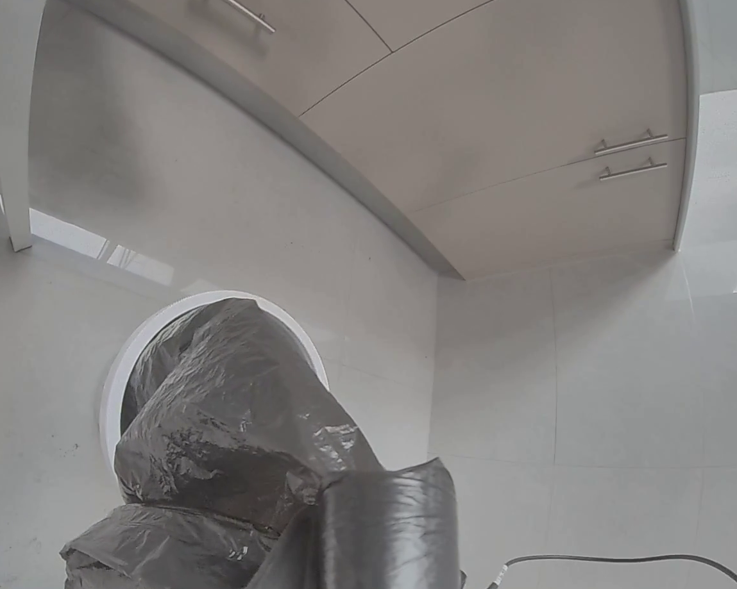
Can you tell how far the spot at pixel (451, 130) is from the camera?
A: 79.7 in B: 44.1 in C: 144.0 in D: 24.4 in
D
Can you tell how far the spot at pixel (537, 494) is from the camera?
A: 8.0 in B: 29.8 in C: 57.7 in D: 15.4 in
B
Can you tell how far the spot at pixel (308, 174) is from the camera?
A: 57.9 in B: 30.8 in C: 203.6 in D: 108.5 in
B
